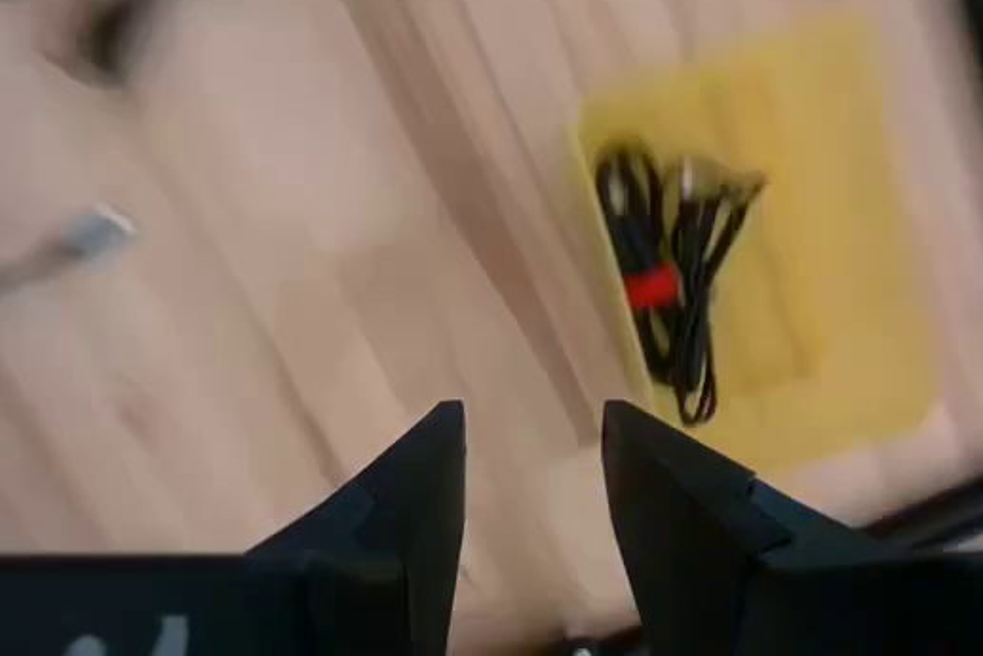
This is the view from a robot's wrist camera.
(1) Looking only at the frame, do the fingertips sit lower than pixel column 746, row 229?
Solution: yes
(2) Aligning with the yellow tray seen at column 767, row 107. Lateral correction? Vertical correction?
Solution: right by 5.3 inches, up by 1.9 inches
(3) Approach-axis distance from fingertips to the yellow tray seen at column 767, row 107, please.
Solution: approximately 9.3 inches
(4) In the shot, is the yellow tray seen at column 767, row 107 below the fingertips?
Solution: no
